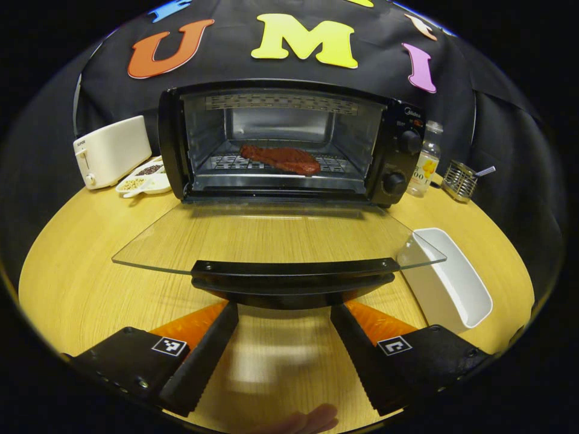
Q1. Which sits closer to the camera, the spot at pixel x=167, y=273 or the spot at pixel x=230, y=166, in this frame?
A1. The spot at pixel x=167, y=273

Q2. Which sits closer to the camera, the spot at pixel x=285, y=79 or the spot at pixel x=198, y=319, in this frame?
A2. The spot at pixel x=198, y=319

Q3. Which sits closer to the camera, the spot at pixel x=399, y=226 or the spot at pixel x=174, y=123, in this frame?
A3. The spot at pixel x=174, y=123

